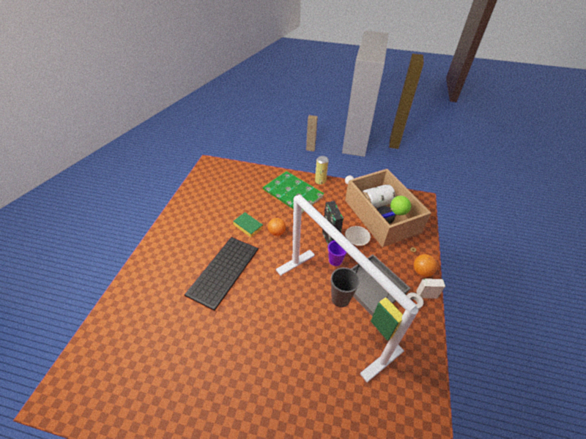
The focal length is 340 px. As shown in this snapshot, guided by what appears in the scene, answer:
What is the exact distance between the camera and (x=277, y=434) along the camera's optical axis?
0.91 metres

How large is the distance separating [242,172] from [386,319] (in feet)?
3.50

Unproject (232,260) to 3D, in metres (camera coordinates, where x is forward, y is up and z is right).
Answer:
(1.285, -0.155, -0.231)

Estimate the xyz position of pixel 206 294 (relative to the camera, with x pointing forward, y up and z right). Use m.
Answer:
(1.183, -0.264, -0.303)

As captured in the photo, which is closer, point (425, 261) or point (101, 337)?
point (101, 337)

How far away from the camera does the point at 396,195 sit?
1.49m

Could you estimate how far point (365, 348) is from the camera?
1.08 m

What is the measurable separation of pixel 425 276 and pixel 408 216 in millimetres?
312

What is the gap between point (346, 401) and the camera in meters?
0.97

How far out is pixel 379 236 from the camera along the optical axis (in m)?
1.36

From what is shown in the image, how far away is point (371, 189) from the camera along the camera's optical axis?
144.8 centimetres

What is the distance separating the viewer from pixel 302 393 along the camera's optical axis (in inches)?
38.79

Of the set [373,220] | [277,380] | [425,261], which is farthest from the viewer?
[373,220]

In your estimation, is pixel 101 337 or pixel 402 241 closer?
pixel 101 337

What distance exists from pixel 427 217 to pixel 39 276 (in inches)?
96.10

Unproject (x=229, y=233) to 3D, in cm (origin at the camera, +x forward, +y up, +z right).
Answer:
(139.9, -5.6, -26.4)

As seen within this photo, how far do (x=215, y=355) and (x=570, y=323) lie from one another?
7.291 ft

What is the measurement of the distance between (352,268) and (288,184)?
540 mm

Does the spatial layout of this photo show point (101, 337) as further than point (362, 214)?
No

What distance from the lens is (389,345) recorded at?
3.079 feet

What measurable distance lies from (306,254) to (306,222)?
0.18 m

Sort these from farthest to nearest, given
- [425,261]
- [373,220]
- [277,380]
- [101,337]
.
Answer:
[373,220], [425,261], [101,337], [277,380]

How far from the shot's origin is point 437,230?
4.680 feet
